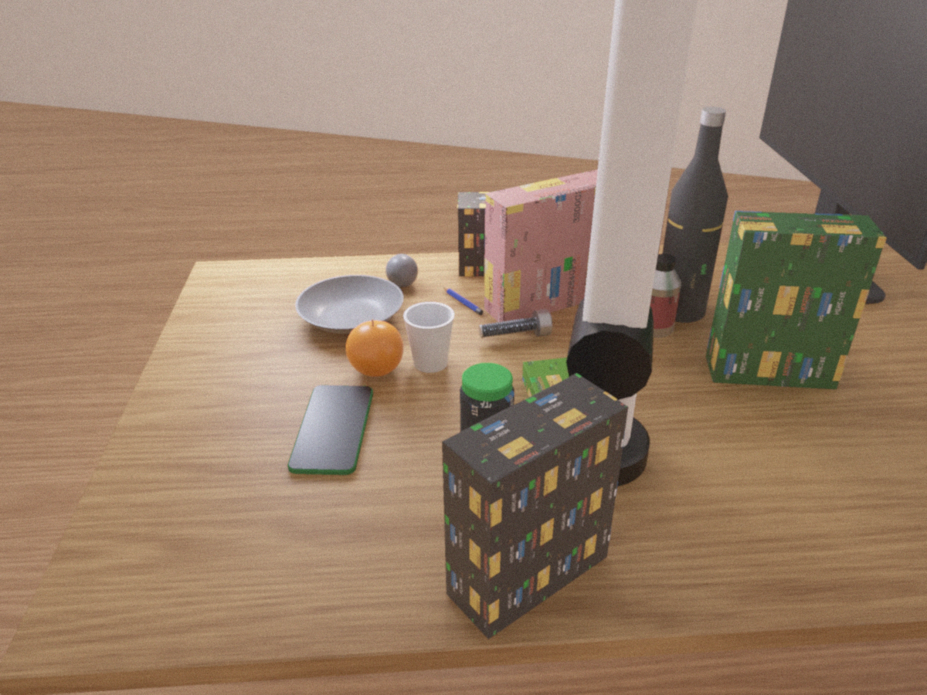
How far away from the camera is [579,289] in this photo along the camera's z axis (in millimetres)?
1159

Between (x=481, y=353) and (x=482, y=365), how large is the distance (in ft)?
0.735

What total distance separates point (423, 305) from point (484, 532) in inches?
18.37

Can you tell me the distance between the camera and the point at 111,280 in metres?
2.592

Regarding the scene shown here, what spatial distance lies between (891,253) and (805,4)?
438 millimetres

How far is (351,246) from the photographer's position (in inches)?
110.05

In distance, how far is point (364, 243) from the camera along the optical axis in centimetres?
281.6

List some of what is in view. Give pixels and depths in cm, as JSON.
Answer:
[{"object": "ball", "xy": [402, 270], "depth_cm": 118.9}, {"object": "phone", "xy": [331, 431], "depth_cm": 91.4}]

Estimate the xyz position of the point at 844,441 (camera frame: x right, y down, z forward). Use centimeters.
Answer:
(45.0, 11.1, 90.5)

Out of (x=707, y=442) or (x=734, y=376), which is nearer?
(x=707, y=442)

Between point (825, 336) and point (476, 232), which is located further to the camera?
point (476, 232)

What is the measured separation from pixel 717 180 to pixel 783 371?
266mm

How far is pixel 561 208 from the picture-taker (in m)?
1.064

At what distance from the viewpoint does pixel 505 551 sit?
0.636 meters

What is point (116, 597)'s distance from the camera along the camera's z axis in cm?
72.6

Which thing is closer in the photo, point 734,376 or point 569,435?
point 569,435

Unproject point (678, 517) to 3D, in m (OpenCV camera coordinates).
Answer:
(0.226, 0.178, 0.807)

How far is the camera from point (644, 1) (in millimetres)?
591
